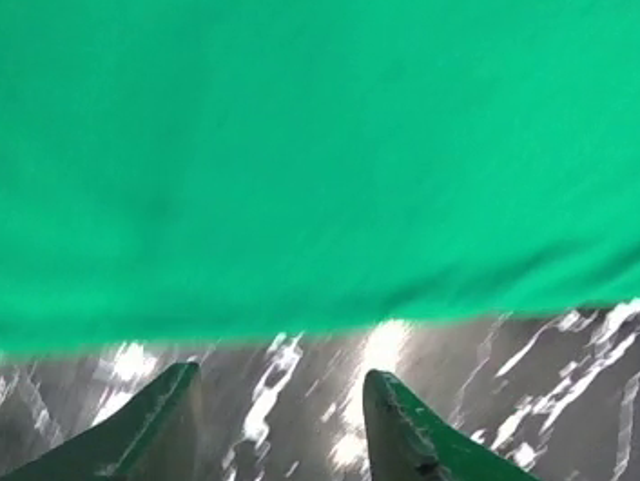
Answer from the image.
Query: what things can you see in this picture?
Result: a green cloth, a dark marble-patterned surface with white veins, and two gripper fingers.
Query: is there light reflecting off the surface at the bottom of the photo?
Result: yes, there are bright reflections
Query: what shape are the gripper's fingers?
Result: they're wedge-like and taper toward blunt tips.
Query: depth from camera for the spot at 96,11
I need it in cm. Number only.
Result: 22
